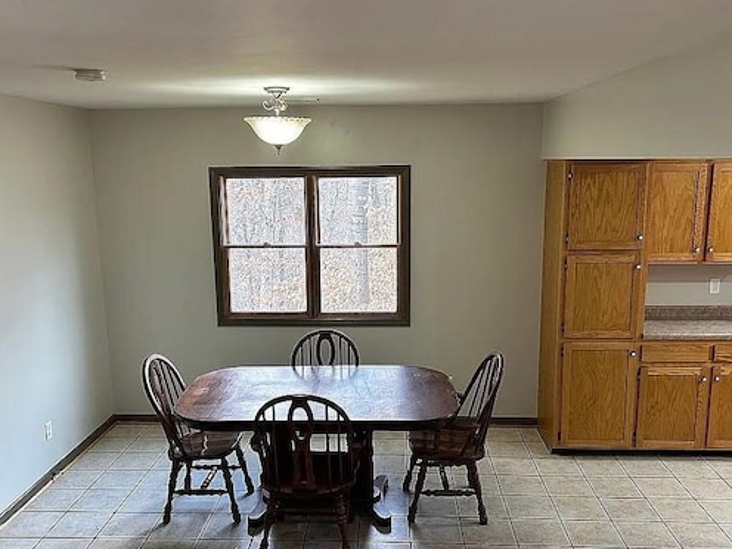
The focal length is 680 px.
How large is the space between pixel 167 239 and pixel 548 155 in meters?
2.94

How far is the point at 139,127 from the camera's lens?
16.9 ft

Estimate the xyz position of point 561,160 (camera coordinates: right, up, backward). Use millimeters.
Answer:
(1321, 770, -4618)

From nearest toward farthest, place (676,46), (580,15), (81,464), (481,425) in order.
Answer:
(580,15), (676,46), (481,425), (81,464)

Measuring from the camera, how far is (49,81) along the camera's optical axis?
133 inches

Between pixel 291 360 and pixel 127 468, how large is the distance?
138cm

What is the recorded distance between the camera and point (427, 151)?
5.12 meters

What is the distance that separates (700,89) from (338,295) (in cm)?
330

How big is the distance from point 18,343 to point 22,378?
231 millimetres

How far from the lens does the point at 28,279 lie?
4.32m

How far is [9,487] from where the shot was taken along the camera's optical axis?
159 inches

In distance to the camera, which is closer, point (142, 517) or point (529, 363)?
point (142, 517)

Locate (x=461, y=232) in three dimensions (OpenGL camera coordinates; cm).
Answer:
(73, 32, -519)

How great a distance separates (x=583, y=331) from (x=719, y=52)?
8.74 feet

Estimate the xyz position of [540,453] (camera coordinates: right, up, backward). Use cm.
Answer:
(128, -131, -491)

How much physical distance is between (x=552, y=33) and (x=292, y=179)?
325 cm

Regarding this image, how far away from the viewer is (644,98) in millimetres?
3015

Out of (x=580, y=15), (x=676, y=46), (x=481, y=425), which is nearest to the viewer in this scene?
(x=580, y=15)

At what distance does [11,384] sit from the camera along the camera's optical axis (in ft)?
13.4

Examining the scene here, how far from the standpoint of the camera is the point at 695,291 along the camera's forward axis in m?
5.17

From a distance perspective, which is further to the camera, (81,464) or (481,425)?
(81,464)

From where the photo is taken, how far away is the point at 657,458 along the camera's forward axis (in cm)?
483
